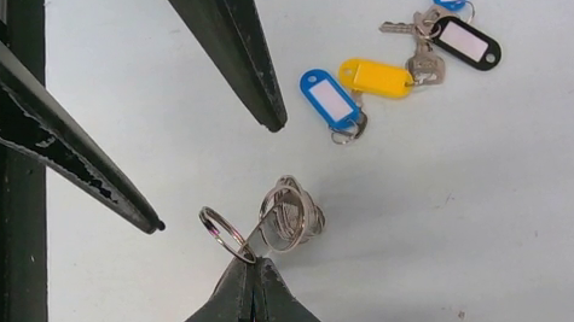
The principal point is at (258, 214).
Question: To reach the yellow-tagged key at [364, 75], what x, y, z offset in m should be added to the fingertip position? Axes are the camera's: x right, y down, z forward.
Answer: (0.071, -0.107, 0.158)

